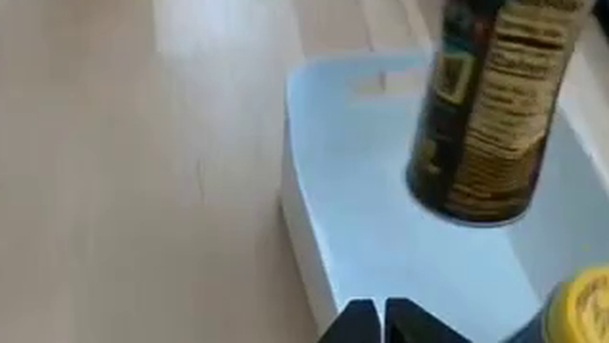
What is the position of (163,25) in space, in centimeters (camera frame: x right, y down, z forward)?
(-9.0, -9.3, 41.2)

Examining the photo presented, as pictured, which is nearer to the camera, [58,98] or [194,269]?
[194,269]

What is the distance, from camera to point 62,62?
380mm

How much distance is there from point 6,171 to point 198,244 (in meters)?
0.109

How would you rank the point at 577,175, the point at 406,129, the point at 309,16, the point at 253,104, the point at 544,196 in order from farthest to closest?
the point at 309,16 > the point at 253,104 > the point at 406,129 > the point at 544,196 > the point at 577,175

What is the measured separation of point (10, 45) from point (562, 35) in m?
0.324

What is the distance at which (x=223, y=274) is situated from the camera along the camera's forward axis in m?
0.315

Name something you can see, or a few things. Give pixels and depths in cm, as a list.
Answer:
- far-edge tray (360, 219): 34.3 cm

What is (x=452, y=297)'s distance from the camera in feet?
1.062

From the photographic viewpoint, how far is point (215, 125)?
1.214 feet

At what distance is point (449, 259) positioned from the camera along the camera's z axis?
33.7cm

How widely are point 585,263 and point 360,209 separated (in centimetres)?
11.8

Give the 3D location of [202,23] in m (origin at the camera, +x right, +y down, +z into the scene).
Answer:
(-0.067, -0.095, 0.417)

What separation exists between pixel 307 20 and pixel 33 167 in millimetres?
205

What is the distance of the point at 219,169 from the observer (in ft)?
1.158

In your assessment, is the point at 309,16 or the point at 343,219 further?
the point at 309,16

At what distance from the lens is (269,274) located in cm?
31.9

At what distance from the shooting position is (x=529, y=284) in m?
0.335
